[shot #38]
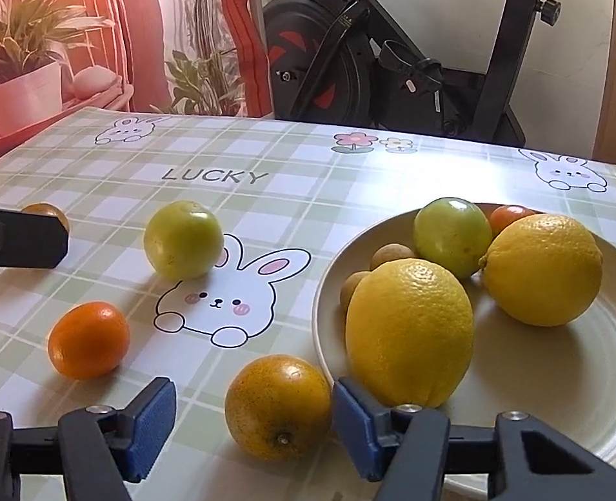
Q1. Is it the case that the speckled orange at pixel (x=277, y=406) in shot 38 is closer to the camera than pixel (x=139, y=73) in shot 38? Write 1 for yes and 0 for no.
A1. 1

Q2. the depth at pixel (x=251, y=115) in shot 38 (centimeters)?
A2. 119.6 cm

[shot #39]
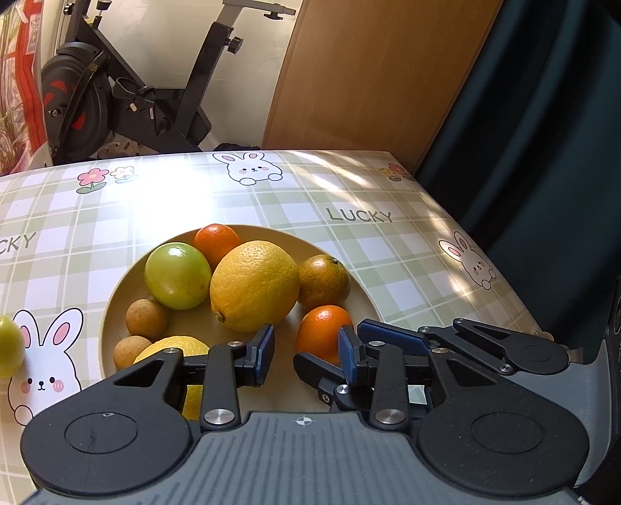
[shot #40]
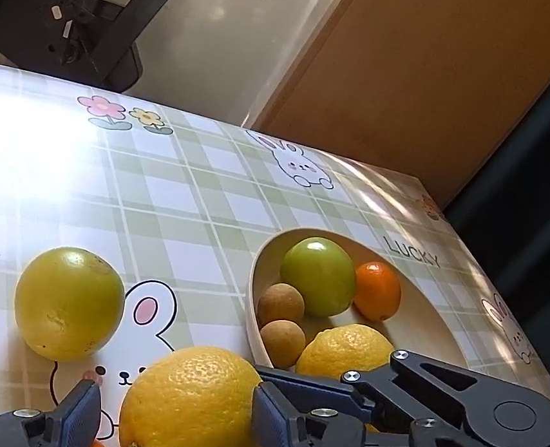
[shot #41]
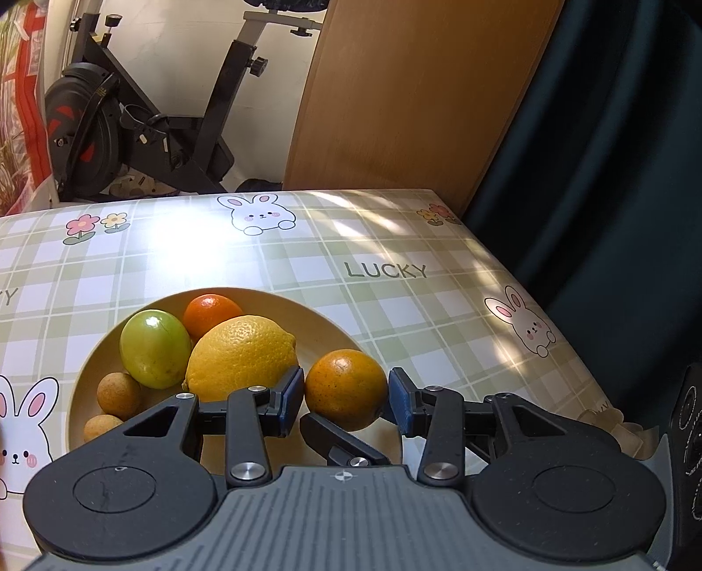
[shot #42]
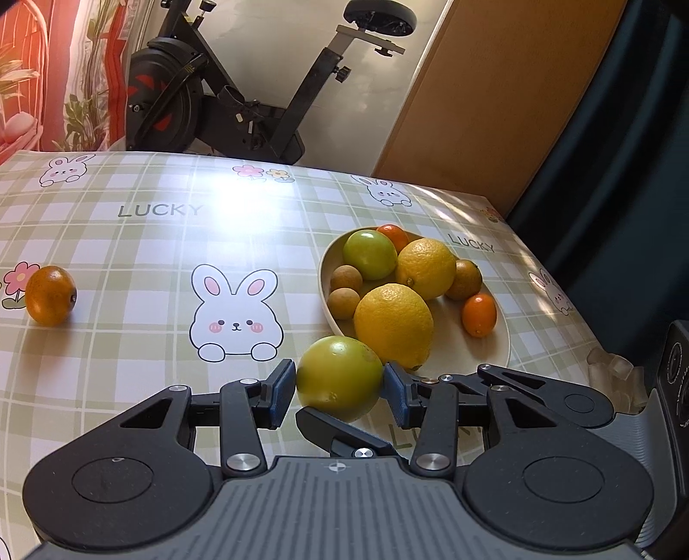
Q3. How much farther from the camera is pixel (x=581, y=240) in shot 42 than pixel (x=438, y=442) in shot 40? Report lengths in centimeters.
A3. 39.1 cm

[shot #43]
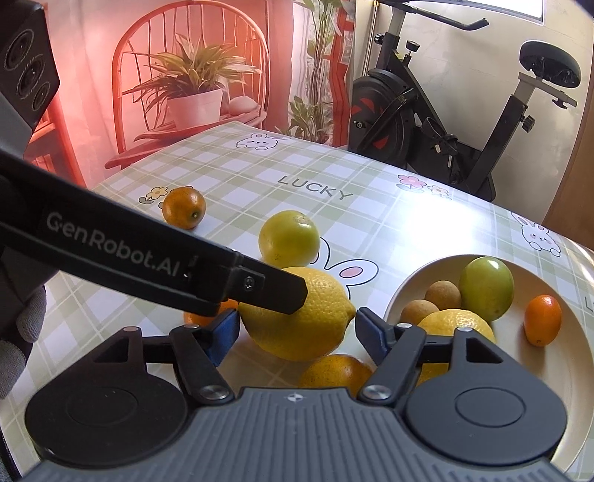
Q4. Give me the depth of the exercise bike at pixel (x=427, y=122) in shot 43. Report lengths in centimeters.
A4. 67.8 cm

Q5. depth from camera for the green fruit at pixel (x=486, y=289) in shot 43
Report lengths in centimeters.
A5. 15.4 cm

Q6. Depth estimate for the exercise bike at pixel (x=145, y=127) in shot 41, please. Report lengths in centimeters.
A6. 55.6 cm

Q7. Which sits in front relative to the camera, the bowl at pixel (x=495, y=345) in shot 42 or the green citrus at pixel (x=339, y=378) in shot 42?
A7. The green citrus

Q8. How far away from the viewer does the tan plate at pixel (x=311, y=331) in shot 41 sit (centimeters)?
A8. 21.6 cm

